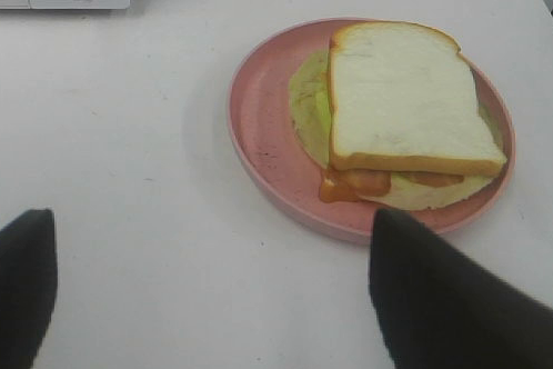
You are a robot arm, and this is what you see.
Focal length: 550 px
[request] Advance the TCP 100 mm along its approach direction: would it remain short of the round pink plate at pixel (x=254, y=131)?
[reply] yes
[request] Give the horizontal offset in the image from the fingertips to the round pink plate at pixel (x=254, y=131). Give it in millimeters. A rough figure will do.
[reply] Best guess: 39 mm right.
